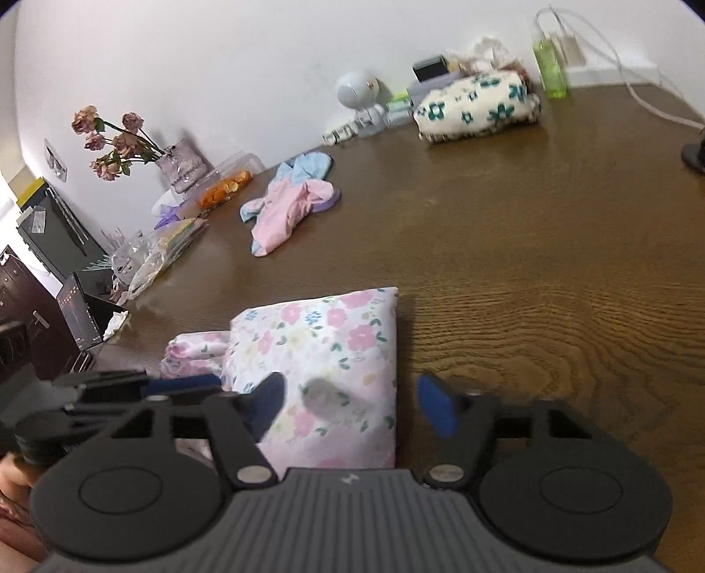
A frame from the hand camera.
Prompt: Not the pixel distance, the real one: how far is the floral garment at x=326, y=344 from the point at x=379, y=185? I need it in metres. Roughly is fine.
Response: 0.27 m

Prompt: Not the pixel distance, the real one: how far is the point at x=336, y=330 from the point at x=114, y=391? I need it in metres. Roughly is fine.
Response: 0.18 m

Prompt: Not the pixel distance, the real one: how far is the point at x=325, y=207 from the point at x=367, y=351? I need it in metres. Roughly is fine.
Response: 0.28 m

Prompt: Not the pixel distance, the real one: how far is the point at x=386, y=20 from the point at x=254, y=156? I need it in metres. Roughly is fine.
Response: 0.56 m

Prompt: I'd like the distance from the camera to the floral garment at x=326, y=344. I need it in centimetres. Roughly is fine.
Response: 19 cm

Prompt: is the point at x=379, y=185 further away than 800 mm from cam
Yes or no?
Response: no

